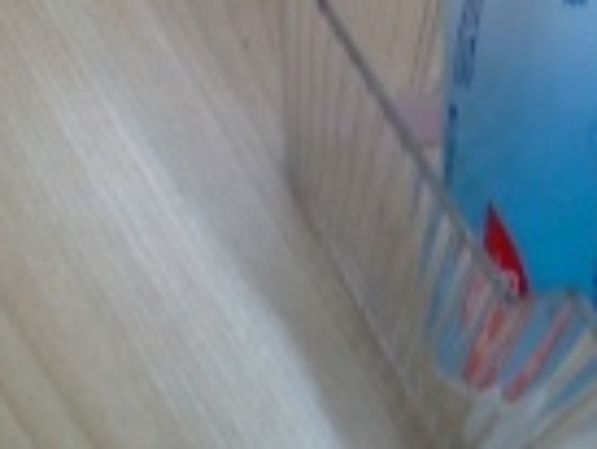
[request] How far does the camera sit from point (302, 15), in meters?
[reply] Its depth is about 0.174 m.
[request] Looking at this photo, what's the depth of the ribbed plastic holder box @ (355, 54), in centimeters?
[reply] 16.0 cm.
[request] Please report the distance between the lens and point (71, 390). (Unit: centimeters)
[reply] Approximately 21.9 cm.
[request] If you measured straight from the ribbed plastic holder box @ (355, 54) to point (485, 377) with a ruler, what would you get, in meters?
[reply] It comes to 0.060 m.
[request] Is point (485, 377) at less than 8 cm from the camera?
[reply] Nope
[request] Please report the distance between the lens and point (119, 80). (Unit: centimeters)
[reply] I'd estimate 25.6 cm.
